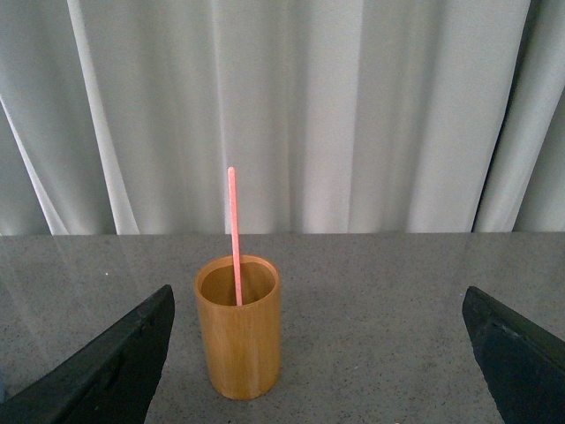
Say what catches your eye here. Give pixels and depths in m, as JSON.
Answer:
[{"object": "holder", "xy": [237, 332], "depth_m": 0.319}]

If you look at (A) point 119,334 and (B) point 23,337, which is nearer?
(A) point 119,334

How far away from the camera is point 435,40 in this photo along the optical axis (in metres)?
0.503

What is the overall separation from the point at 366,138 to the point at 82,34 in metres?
0.426

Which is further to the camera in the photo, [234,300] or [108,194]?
[108,194]

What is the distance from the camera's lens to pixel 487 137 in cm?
56.3

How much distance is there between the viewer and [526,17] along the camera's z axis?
501 millimetres

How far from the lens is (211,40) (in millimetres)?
481

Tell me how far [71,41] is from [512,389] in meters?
0.646

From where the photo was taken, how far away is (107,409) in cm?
7.1

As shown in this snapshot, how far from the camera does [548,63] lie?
1.636 ft

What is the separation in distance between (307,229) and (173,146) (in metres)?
0.281

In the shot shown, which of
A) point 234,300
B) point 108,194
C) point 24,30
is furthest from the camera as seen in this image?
point 108,194

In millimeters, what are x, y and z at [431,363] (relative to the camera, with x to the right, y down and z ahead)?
(173, 171, 407)

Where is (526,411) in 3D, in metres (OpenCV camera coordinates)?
(0.054, 0.043, 0.077)

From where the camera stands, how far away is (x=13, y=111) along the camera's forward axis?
1.693ft

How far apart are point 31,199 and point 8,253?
0.344 feet

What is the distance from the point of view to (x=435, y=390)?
0.378 metres
